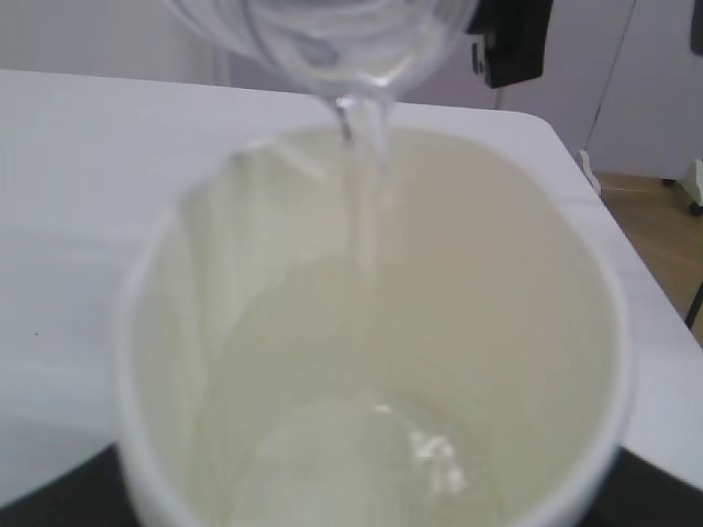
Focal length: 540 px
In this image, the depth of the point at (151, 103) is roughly 45.4 cm.
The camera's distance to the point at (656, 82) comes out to 156.5 cm.
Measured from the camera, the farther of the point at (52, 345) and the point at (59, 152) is the point at (59, 152).
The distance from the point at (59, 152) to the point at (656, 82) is 165.5 cm.
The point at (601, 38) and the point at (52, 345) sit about 159.6 cm from each other.
